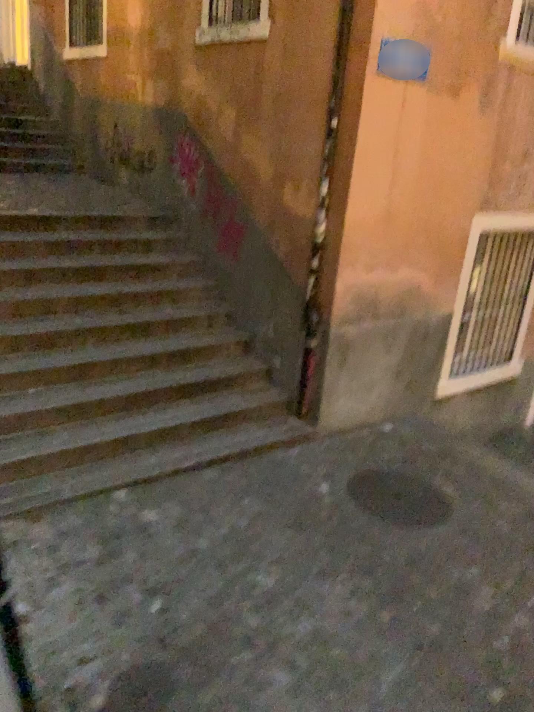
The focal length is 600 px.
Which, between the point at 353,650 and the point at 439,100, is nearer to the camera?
the point at 353,650

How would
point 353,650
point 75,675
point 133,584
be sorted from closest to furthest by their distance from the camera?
point 75,675 < point 353,650 < point 133,584

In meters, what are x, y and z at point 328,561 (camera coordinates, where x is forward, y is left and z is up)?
(3.38, -0.35, -1.21)

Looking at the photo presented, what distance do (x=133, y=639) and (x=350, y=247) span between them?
2.98m

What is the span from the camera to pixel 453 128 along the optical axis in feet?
15.9

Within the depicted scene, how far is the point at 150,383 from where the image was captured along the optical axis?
4.53m

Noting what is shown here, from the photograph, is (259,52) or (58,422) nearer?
(58,422)

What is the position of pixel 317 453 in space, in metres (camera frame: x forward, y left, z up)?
(4.57, -0.39, -0.80)

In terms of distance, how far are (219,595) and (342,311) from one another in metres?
2.41

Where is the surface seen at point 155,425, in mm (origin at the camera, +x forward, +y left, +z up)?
(4297, 791, -555)

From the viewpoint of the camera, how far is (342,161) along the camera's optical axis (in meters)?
4.19

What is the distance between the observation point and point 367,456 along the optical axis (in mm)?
4566

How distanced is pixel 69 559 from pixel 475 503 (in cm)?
265

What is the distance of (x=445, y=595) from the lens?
3234 millimetres

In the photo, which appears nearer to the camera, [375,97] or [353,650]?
[353,650]

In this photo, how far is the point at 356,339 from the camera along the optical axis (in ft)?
15.9

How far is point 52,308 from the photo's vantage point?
488cm

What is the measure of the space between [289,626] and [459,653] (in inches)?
32.4

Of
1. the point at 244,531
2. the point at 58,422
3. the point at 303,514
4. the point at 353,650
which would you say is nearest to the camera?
the point at 353,650

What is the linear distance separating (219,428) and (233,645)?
6.49 ft

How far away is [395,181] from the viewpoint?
4523 mm

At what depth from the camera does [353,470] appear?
434 cm

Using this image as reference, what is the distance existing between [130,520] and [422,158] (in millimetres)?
3406
